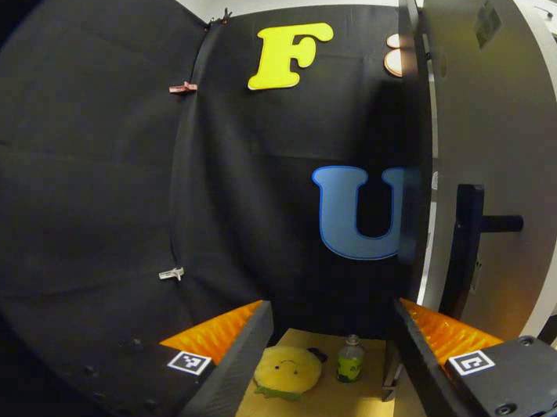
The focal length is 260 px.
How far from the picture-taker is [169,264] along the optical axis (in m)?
0.788

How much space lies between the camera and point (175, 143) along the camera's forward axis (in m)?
0.801

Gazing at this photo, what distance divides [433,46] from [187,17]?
0.985 metres

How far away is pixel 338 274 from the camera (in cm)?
74.3

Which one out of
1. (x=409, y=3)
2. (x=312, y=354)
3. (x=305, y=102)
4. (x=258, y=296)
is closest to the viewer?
(x=409, y=3)

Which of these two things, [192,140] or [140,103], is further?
[192,140]

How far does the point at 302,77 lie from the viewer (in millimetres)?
713

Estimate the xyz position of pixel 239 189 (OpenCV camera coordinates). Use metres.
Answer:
(-0.128, -0.067, 0.805)

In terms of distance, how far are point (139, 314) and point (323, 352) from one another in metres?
0.585

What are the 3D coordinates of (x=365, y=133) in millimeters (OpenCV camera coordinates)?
(249, -250, 668)

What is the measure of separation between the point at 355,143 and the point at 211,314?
84.2cm

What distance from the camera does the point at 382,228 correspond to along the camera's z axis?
27.02 inches

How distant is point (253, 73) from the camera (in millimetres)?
764

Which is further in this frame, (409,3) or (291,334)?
(291,334)

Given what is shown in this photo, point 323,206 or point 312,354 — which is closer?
point 312,354

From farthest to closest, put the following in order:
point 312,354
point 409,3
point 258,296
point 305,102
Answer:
1. point 258,296
2. point 305,102
3. point 312,354
4. point 409,3

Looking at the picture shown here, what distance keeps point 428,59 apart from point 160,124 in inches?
30.94

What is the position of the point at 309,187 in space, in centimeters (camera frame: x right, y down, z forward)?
(9.3, -7.2, 74.2)

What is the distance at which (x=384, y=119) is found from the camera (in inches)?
25.32

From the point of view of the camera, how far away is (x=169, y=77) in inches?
28.49

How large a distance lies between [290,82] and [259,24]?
1.258ft

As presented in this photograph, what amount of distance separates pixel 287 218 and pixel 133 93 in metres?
0.674

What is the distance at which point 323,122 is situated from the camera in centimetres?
70.7
